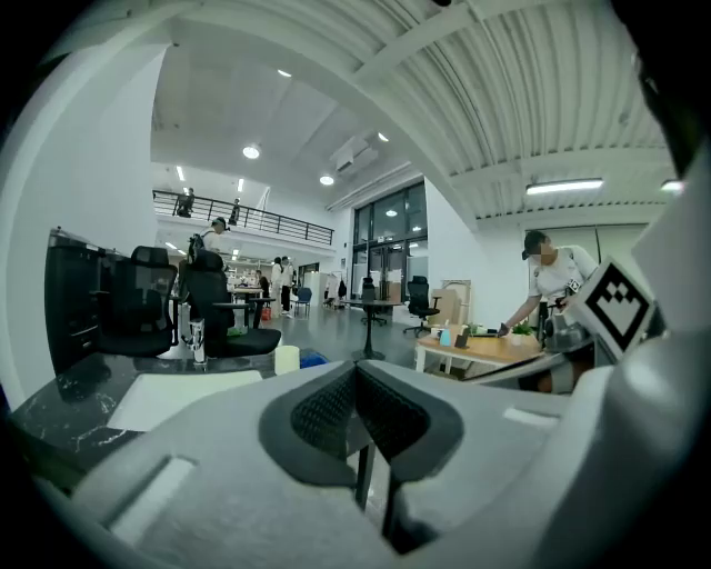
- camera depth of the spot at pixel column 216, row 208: 4.43 metres.
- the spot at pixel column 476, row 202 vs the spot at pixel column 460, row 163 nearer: The spot at pixel column 460, row 163.
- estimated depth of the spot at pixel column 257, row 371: 0.51 metres.
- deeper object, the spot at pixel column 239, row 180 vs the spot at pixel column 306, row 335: The spot at pixel column 239, row 180.
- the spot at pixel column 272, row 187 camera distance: 5.53 metres.
